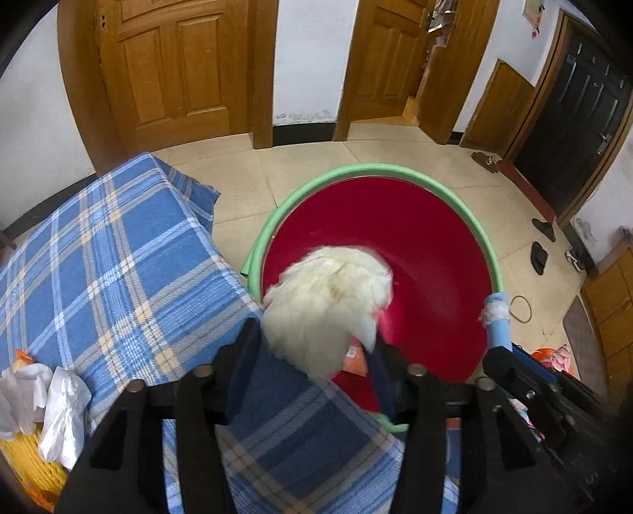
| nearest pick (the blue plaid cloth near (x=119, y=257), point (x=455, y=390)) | point (x=455, y=390) |
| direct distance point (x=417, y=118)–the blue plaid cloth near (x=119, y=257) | 2.208 m |
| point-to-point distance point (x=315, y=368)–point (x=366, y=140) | 1.496 m |
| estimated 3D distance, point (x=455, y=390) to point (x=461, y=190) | 1.479 m |
